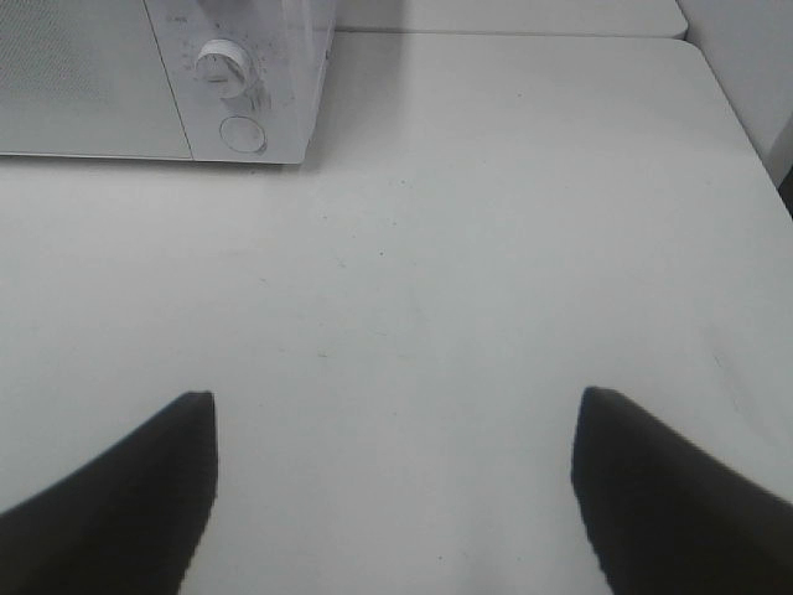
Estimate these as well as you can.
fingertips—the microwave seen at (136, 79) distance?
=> 431 mm from the fingertips.
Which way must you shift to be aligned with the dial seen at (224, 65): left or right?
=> Left!
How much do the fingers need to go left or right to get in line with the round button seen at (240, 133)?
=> 115 mm to the left, more or less.
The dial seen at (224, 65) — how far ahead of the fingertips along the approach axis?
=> 355 mm along the approach axis.
